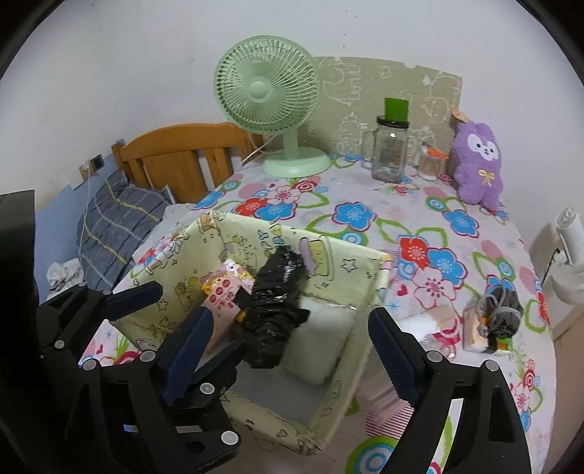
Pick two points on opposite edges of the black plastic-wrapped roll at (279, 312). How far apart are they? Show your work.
Real size ≈ 5.2 cm
Opposite edges: (250, 294), (299, 325)
Size in the image = √((299 − 250)² + (325 − 294)²) = 58 px
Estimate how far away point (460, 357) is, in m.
0.173
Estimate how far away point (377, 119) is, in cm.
37.8
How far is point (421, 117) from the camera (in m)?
0.420
